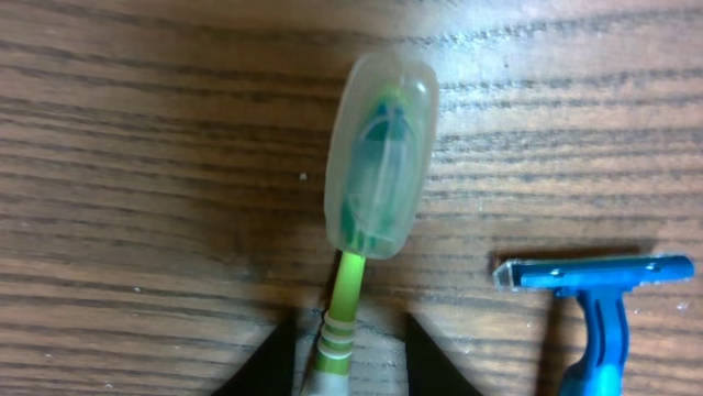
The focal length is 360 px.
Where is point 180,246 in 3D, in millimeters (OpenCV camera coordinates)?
(-44, 12, 90)

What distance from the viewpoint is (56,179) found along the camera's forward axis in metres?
0.09

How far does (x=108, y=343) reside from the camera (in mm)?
99

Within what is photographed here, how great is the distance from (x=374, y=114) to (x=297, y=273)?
1.82 inches

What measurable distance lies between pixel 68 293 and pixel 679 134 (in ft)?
0.52

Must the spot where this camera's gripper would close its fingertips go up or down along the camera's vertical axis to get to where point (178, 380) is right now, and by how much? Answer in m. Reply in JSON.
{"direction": "down", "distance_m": 0.019}

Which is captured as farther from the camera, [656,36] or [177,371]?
[177,371]

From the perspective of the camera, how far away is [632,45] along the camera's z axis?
0.08 m

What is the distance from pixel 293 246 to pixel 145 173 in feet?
0.13

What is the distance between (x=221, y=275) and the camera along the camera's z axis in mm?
93

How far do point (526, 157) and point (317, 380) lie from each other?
7.8 centimetres

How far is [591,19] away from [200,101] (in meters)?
0.09

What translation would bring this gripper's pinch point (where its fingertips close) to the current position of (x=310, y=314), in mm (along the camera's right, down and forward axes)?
(-11, -3, 1)

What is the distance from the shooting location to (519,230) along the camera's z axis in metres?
0.09

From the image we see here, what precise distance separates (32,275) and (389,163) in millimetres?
98

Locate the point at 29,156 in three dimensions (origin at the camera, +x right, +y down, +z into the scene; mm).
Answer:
(-77, -10, 83)

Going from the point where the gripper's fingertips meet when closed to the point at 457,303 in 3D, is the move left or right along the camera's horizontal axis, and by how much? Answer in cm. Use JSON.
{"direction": "right", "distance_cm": 2.8}

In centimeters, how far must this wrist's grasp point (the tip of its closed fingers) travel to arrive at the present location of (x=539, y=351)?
5.4

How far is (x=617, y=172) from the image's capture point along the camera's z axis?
8.5 cm

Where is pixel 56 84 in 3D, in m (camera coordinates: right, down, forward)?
(-0.066, -0.026, 0.078)

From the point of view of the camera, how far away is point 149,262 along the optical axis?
92mm

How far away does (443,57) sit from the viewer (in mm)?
77

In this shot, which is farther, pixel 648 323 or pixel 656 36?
pixel 648 323

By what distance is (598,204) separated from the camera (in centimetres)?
8.7

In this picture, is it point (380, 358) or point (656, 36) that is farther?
point (380, 358)
